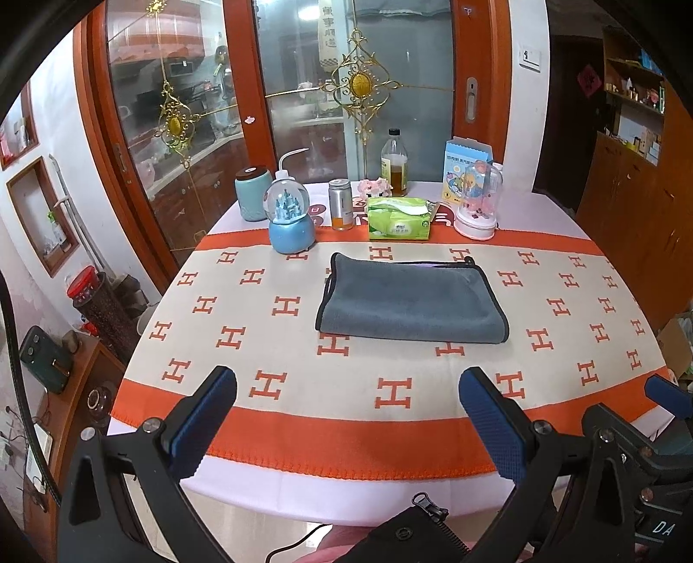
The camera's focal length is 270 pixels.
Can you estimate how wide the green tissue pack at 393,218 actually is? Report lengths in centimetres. 13.7 centimetres
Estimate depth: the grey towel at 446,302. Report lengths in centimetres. 41.7 centimetres
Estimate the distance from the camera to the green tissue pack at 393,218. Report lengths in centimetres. 53.4 centimetres
